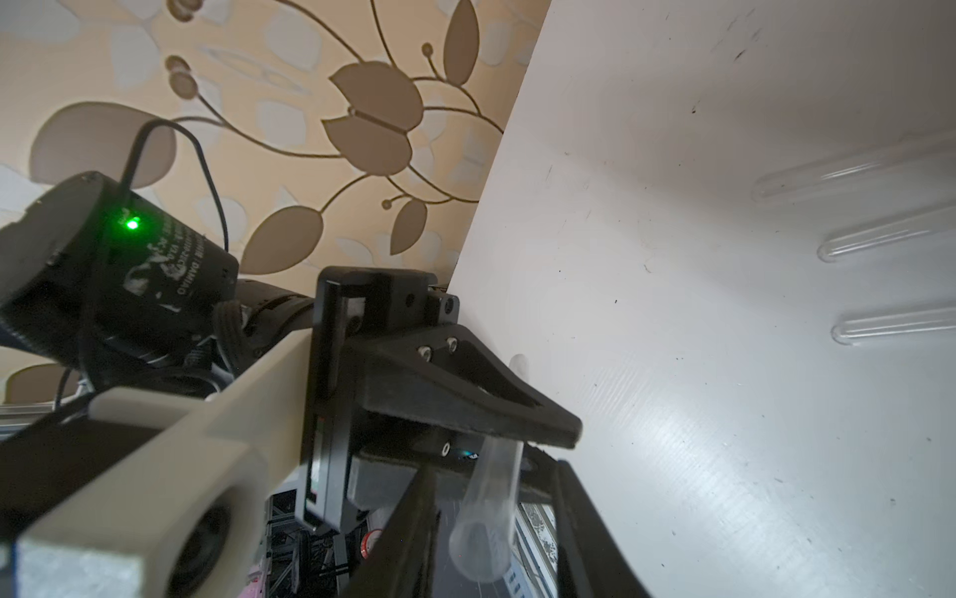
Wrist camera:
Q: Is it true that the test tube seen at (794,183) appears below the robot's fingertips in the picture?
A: no
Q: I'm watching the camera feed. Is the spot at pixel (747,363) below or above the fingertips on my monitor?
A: above
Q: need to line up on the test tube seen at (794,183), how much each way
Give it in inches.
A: right: 8.2, up: 1.9
